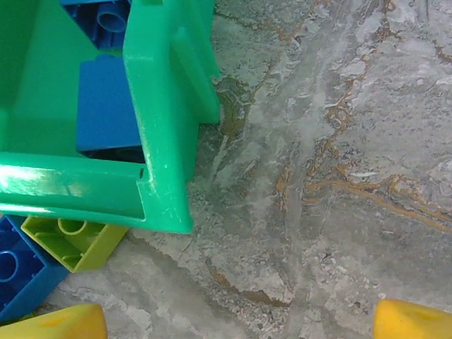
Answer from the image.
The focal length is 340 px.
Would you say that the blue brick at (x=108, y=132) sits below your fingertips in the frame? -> No.
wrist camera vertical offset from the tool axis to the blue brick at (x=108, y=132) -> The blue brick at (x=108, y=132) is 3.8cm up.
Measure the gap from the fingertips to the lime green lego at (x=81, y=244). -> 8.5cm away.
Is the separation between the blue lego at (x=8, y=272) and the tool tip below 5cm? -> No
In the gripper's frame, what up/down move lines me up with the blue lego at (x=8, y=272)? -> Move 2.0cm down.
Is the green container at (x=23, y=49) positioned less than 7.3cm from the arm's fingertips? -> No
